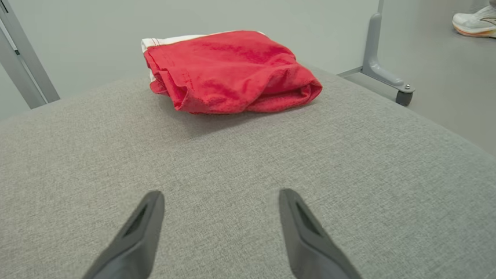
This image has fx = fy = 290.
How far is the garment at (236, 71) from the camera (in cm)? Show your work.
True span ~ 16.0 cm
Edges: (150, 75), (307, 69)
Span in the image = sqrt((307 - 150)**2 + (75 - 69)**2) = 157 px
Depth = focal length * true span / span in the image = 290 * 16.0 / 157 = 29.6 cm
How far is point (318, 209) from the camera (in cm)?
20.2
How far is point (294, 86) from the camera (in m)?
0.286
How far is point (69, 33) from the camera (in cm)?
64.0
